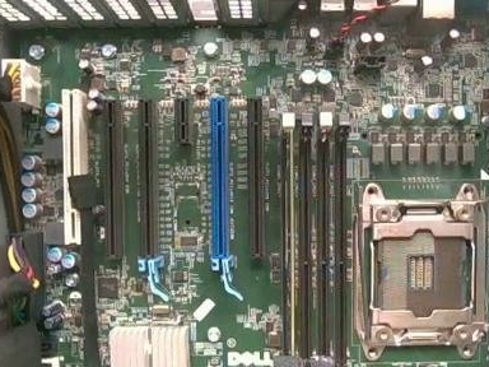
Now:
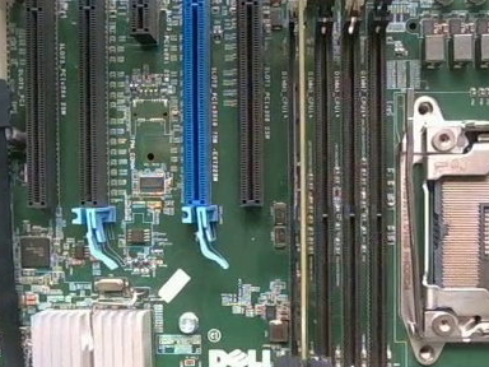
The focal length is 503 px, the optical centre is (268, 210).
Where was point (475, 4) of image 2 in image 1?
[405, 122]
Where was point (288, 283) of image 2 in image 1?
[281, 307]
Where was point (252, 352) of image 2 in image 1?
[257, 353]
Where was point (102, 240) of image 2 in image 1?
[158, 280]
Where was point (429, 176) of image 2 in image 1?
[374, 237]
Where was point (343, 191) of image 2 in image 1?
[318, 246]
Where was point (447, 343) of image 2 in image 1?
[386, 346]
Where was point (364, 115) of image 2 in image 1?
[332, 195]
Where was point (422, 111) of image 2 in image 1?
[370, 192]
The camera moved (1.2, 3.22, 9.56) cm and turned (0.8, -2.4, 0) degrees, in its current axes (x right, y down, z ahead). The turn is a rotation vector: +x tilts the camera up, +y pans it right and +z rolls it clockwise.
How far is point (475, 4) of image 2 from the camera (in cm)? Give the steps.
Same point in image 1: (405, 122)
Lens distortion: small
Without the rotation = (405, 122) rotated by (-0.8, 2.4, 0) degrees = (428, 128)
Shift in y = 128 − 4 = 124 px
Pixels from centre = 128 − 210 = -82 px
Depth = (focal length × move down − pixels from centre × move ahead) ÷ shift = (503 × 3.22 − (-82) × 9.56) ÷ 124 = (1619.66 − (-783.92)) ÷ 124 = 2403.58 ÷ 124 = 19.4 cm
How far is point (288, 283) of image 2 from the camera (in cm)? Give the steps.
Same point in image 1: (281, 307)
Lens distortion: small
Without the rotation = (281, 307) rotated by (-0.8, 2.4, 0) degrees = (302, 315)
Shift in y = 315 − 283 = 32 px
Pixels from centre = 315 − 210 = 105 px
Depth = (focal length × move down − pixels from centre × move ahead) ÷ shift = (503 × 3.22 − 105 × 9.56) ÷ 32 = (1619.66 − 1003.8) ÷ 32 = 615.86 ÷ 32 = 19.2 cm
